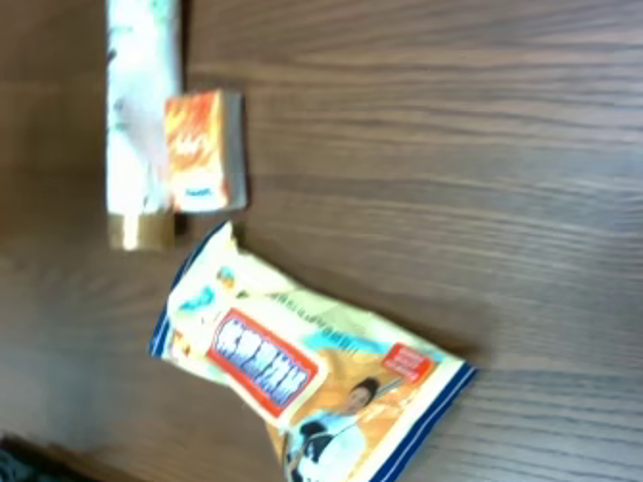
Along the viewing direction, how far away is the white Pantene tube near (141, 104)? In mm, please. 418 mm
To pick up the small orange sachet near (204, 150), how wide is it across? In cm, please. 5.5 cm
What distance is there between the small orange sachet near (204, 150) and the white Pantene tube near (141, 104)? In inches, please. 2.3 in
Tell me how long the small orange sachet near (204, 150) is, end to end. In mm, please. 78 mm
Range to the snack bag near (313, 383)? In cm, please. 36.9 cm
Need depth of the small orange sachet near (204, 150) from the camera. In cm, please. 40.4 cm
